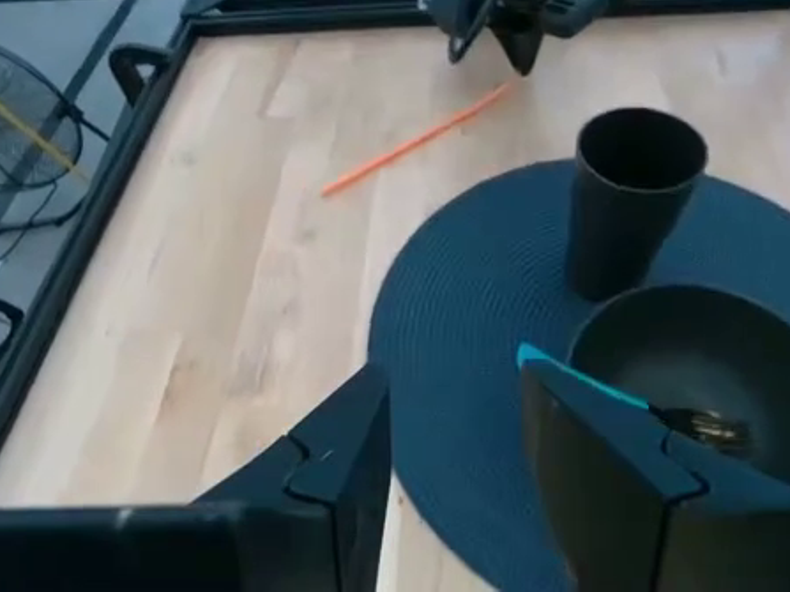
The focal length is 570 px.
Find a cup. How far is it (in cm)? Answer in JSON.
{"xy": [638, 149], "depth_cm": 38.3}
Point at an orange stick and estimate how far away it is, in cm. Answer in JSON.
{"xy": [493, 96], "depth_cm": 59.4}
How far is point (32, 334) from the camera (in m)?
0.463
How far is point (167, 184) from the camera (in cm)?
57.0
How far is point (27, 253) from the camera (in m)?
1.747
